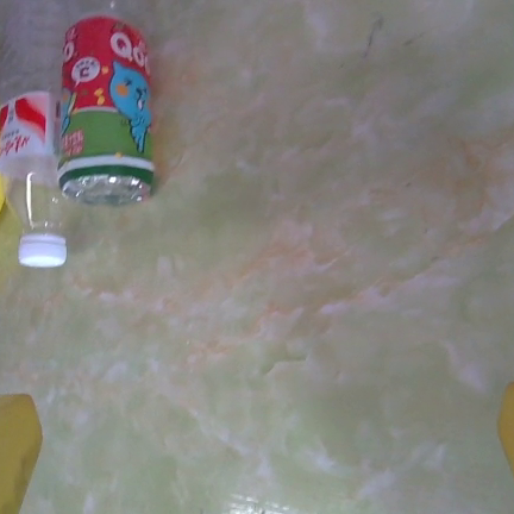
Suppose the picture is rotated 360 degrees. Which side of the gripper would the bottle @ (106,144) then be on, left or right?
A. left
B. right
A
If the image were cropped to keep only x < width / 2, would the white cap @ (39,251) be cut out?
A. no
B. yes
A
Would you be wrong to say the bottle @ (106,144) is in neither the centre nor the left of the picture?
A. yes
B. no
A
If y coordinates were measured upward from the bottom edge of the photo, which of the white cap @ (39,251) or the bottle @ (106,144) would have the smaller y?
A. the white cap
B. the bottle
A
